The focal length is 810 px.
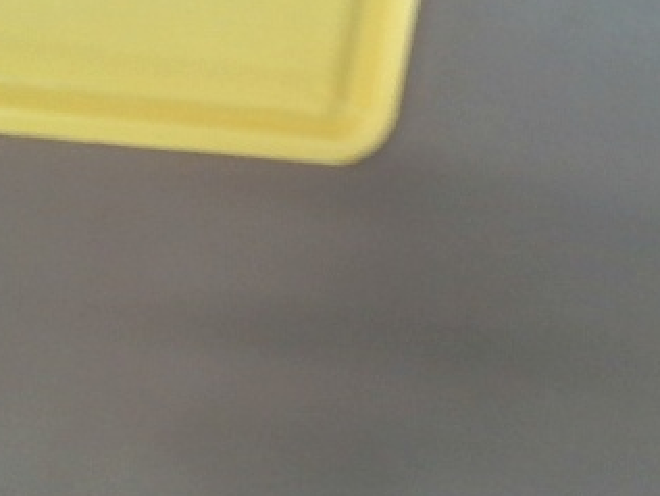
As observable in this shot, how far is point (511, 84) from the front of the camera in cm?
54.2

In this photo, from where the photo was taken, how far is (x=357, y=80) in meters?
0.51

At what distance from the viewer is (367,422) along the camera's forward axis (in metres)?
0.61

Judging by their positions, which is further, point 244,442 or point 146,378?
point 244,442

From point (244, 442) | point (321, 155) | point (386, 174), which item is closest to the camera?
point (321, 155)

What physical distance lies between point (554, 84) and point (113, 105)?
0.938ft

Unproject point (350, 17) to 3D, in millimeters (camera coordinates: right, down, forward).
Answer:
(12, -141, 503)

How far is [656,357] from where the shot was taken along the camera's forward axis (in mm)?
650

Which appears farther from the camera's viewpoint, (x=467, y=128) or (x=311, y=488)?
(x=311, y=488)

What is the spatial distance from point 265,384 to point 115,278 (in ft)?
0.45

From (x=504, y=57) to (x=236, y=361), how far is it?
27.2 centimetres

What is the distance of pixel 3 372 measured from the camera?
53.2 cm

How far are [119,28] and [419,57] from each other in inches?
7.36

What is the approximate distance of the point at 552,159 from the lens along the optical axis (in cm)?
56.8

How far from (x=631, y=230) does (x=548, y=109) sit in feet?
0.39

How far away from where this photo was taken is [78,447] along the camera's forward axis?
0.56 meters

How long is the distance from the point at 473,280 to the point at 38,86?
1.060 feet

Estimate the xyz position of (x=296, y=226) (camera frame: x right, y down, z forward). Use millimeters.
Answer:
(-23, -14, 543)

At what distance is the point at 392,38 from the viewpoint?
49.2cm

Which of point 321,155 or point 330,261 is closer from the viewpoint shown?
point 321,155

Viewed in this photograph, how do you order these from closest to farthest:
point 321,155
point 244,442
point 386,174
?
1. point 321,155
2. point 386,174
3. point 244,442

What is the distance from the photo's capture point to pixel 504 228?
579mm

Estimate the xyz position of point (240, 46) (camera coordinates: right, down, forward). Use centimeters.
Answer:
(-5.5, -12.2, 49.3)
